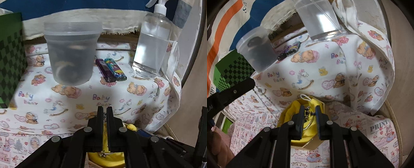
How far is the point at (95, 74) from me, looking through this camera (millimetres)?
Answer:
204
How far is the point at (41, 125) from me, looking through this camera (millimetres)?
Answer:
179
How far is the spray bottle seen at (152, 46) from me, looking through this camera (millimetres)?
Answer:
202
How far is the lidded translucent tub seen at (72, 54) from me, looking through this camera (millimetres)?
Answer:
138
How far is the point at (33, 16) from me, looking through this camera (millimetres)?
Answer:
134
